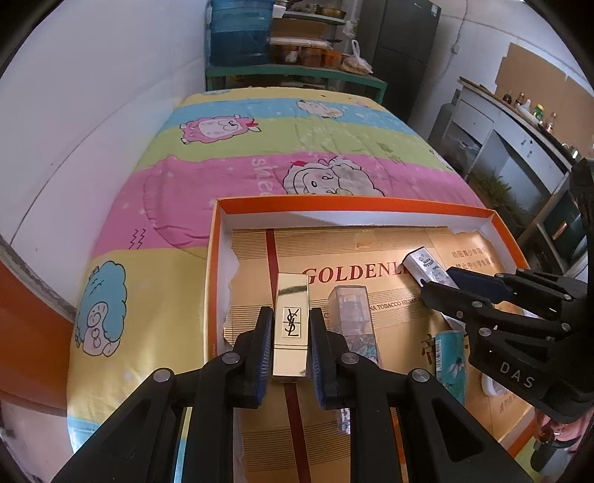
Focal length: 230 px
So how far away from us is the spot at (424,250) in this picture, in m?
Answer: 0.162 m.
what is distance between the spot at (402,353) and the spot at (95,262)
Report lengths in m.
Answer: 0.239 m.
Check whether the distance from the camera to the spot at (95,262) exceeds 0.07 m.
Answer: Yep.
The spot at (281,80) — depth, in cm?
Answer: 134.1 cm.
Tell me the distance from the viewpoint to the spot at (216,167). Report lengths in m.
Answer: 0.220 m.
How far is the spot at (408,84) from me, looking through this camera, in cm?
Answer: 149.9 cm.
